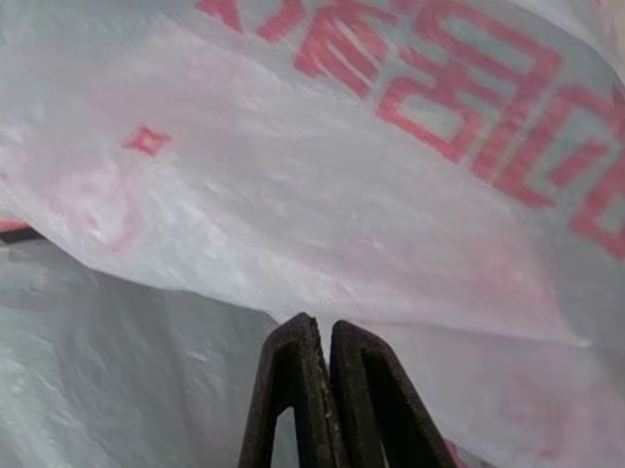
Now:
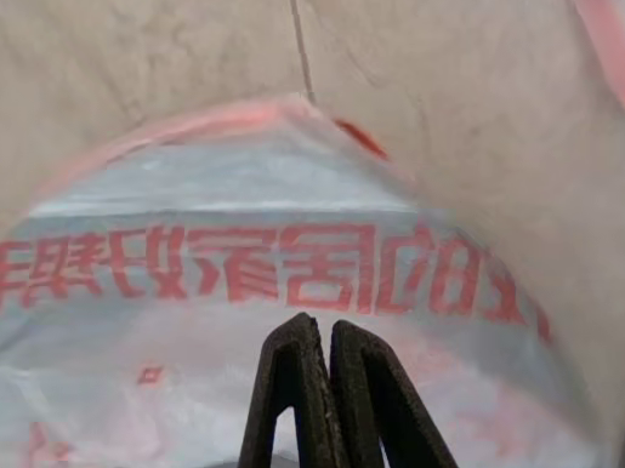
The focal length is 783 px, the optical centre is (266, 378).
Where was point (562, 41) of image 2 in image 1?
out of view
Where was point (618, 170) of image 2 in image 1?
out of view
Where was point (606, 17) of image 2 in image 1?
out of view
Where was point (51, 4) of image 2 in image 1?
out of view
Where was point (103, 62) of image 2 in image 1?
out of view
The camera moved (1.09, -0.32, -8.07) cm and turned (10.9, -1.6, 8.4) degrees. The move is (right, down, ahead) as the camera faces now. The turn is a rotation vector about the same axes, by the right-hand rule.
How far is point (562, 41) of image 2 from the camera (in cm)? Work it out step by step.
Same point in image 1: out of view, so can't triangulate
Depth by eye ≈ 44.3 cm
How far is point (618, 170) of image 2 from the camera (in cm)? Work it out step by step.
Same point in image 1: out of view, so can't triangulate
Depth by eye ≈ 44.8 cm
